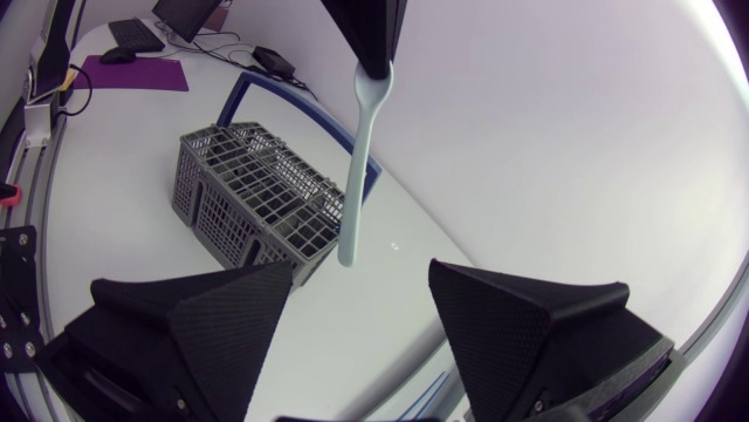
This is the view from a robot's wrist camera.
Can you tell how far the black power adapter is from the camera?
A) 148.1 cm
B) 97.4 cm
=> B) 97.4 cm
